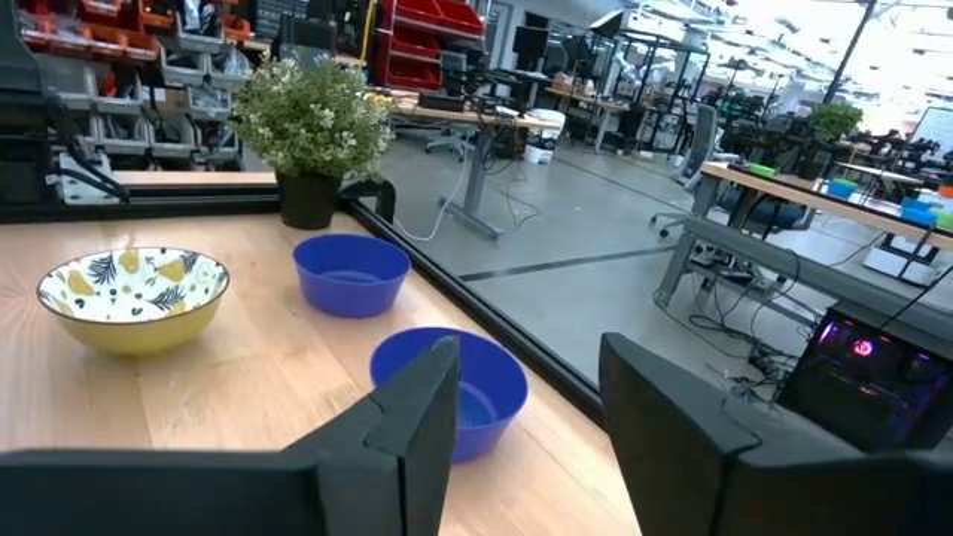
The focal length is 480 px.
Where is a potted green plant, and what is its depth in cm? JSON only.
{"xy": [308, 125], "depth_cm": 55.6}
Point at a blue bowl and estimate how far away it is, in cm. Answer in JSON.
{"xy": [352, 267], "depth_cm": 55.3}
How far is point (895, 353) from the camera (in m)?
1.864
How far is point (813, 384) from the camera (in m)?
2.084
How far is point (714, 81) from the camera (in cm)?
506.5
